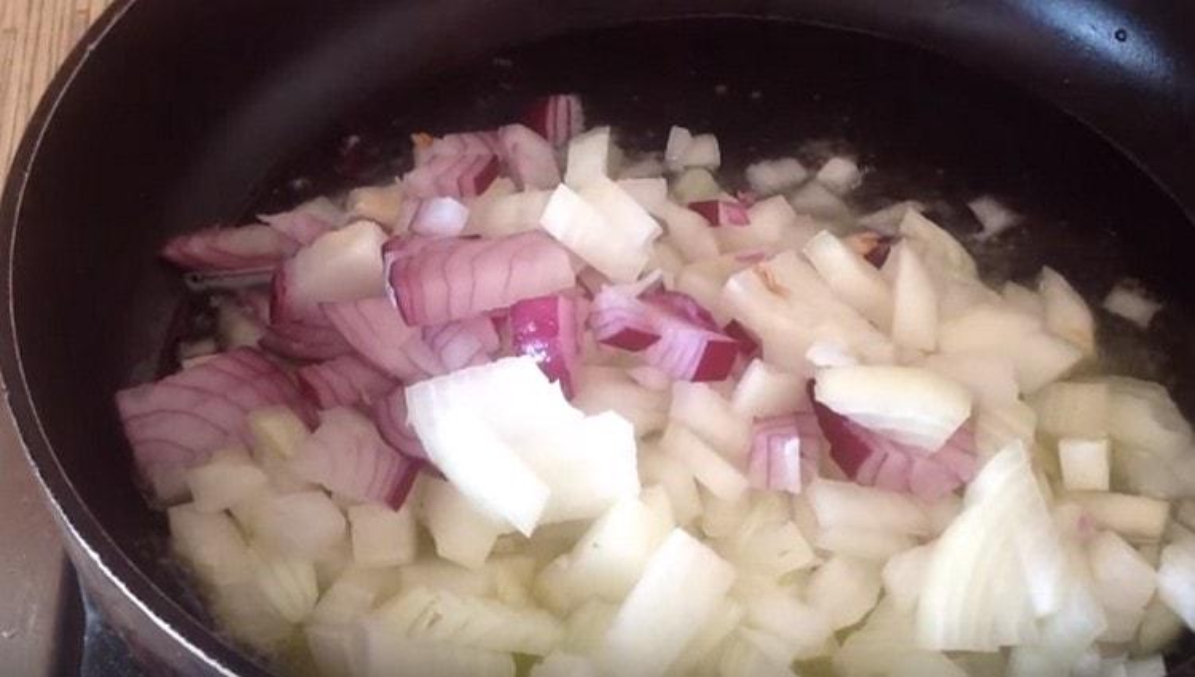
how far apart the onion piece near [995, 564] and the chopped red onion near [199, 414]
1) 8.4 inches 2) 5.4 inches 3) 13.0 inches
2
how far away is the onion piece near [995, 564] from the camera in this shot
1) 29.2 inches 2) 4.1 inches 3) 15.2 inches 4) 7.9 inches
3
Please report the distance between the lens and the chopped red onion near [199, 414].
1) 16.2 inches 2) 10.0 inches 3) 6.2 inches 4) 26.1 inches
1
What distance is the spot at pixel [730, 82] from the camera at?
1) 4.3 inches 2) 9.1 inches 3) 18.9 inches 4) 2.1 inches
3
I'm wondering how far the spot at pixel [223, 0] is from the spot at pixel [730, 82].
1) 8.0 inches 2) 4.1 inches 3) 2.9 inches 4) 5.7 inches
2
